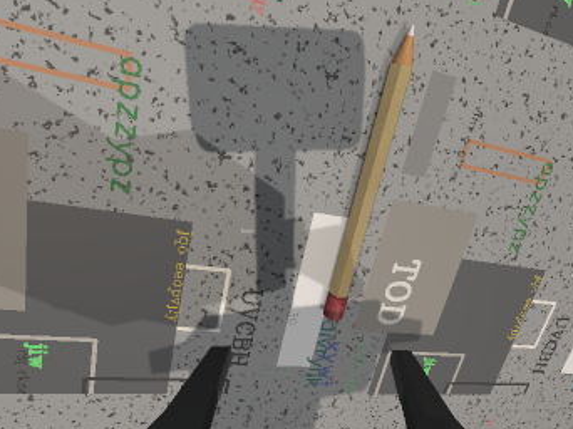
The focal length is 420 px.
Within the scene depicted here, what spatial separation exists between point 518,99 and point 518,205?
0.158 ft

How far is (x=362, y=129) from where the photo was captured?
0.16 metres

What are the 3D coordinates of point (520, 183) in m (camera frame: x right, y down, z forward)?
(0.107, -0.014, 0.187)

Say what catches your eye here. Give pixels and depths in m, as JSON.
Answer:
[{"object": "pencil", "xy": [371, 178], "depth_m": 0.161}]

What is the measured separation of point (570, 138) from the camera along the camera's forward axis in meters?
0.19

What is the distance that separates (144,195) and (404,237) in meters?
0.11

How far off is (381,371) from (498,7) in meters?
0.17

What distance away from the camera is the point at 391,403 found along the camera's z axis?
0.21m

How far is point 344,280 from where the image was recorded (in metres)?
0.17

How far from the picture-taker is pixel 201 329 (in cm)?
17.4

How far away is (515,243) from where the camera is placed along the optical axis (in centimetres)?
19.7

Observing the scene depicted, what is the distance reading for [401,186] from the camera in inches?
6.86

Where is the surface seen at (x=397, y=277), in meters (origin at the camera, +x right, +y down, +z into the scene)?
(0.051, 0.029, 0.188)

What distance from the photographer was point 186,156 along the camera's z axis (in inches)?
5.99

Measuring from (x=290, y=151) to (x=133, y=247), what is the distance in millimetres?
68
